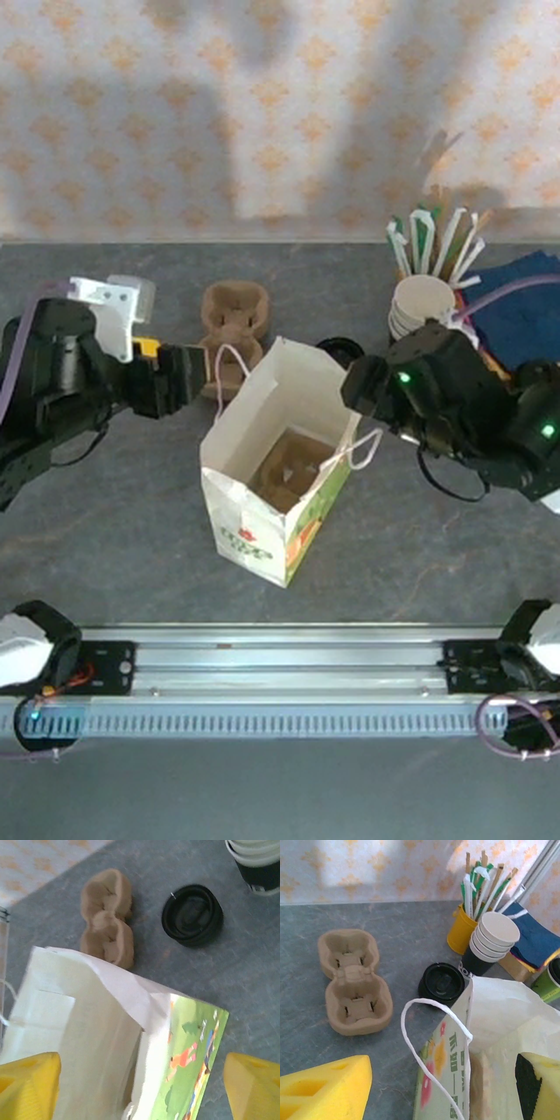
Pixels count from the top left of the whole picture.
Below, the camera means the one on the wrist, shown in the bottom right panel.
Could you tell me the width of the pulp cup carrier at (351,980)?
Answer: 3.6 inches
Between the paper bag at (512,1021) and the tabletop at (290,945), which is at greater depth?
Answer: the tabletop
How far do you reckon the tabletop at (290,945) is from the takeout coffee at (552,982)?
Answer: 23.0 inches
